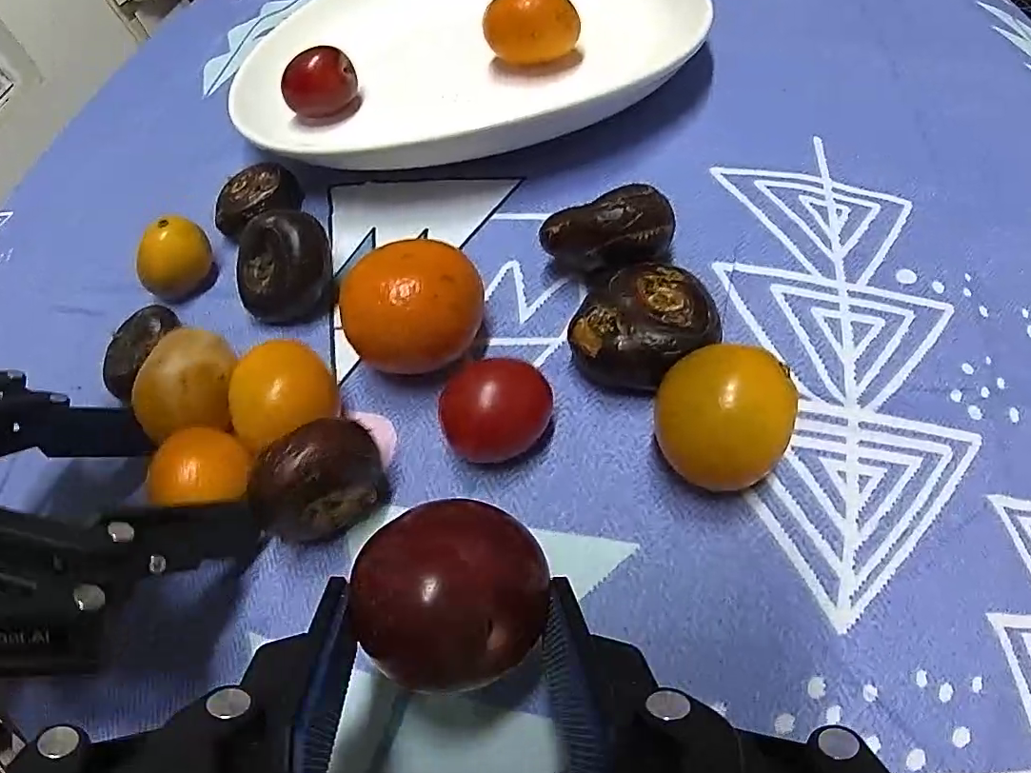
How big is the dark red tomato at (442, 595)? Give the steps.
True size ~ 3.9 cm
Opposite edges: (349, 595), (549, 595)
Apparent size = 549 - 349 = 200 px
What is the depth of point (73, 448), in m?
0.177
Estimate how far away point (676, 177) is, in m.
0.199
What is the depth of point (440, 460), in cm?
17.5
